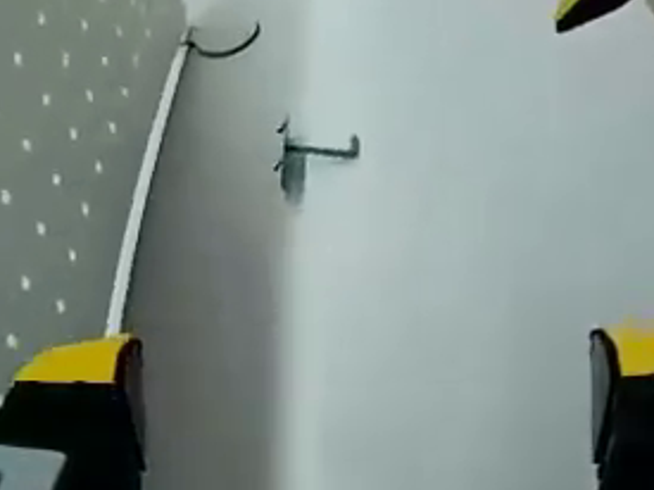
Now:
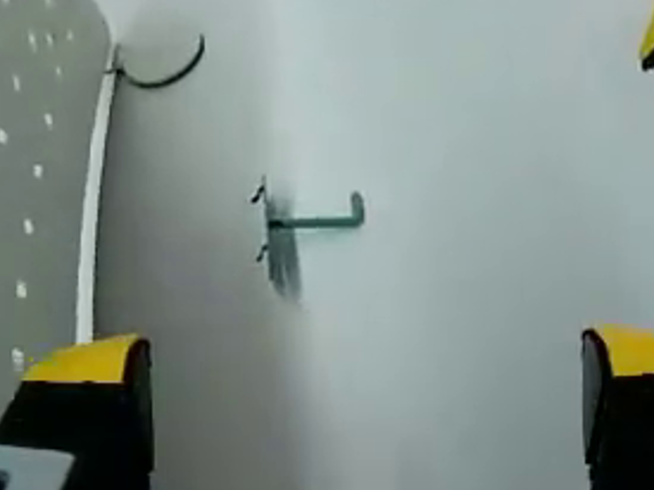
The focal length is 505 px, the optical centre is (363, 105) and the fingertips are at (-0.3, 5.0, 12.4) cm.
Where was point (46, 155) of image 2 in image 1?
[111, 115]
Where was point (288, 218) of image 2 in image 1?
[302, 145]
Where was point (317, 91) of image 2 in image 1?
[341, 63]
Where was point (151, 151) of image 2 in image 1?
[207, 104]
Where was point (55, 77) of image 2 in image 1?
[130, 48]
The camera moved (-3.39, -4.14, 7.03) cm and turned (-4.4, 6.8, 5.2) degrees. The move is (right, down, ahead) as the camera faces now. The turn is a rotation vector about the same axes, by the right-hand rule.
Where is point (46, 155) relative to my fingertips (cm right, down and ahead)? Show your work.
Same point in image 1: (111, 115)
Lens distortion: too large to triangulate
Depth ≈ 18.5 cm
Right of the camera ≈ -13.6 cm
Down from the camera ≈ 2.2 cm
Offset = (right, down, depth) − fingertips = (-13.6, 2.2, 18.5) − (-0.3, 5.0, 12.4) = (-13.3, -2.8, 6.1) cm
If I closed now, would that point be between the fingertips? no
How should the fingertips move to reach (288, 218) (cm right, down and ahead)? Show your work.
Same point in image 1: (302, 145)
Lens distortion: small
Without the rotation = (302, 145) rotated by (4.4, -6.8, -5.2) degrees = (243, 115)
Parallax in y = 115 − 218 = -103 px
Pixels from centre = 115 − 105 = 10 px
Depth = (focal length × move down − pixels from centre × move ahead) ÷ parallax = (505 × (-4.14) − 10 × 7.03) ÷ (-103) = (-2090.7 − 70.3) ÷ (-103) = -2161 ÷ (-103) = 21.0 cm
Right of the camera = (x − centre x) × depth ÷ focal length = (288 − 363) × 21.0 ÷ 505 = -3.1 cm
Down from the camera = (y − centre y) × depth ÷ focal length = (218 − 105) × 21.0 ÷ 505 = 4.7 cm
Offset = (right, down, depth) − fingertips = (-3.1, 4.7, 21.0) − (-0.3, 5.0, 12.4) = (-2.8, -0.3, 8.6) cm
If I closed now, would that point be between the fingertips? no
